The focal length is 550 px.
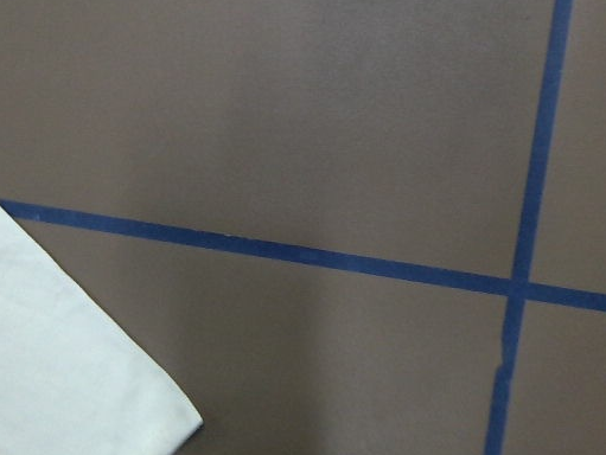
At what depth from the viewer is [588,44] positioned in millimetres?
307

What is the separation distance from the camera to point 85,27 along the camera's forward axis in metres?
0.329

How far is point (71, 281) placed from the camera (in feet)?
1.095

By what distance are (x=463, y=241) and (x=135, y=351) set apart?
8.06 inches

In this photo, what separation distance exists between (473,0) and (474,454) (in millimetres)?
261

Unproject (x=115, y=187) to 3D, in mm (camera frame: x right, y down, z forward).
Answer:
(-113, -24, 331)

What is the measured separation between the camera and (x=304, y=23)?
0.319 metres

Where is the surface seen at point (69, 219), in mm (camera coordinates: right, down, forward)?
(-142, -5, 334)

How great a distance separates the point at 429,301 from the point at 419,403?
0.060m

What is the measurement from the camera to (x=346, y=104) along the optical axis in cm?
31.9

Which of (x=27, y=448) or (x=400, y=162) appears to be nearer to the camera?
(x=400, y=162)

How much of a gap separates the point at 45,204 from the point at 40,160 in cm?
2.7

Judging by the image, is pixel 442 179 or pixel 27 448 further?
pixel 27 448

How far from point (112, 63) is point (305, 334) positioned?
0.200 metres

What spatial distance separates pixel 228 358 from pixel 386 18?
0.221m

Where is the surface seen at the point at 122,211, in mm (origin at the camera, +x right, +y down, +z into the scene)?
(-109, -10, 331)

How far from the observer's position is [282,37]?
1.051 feet

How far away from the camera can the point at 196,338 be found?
1.084 ft

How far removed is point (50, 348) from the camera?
1.103ft

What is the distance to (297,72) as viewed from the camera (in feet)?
1.051
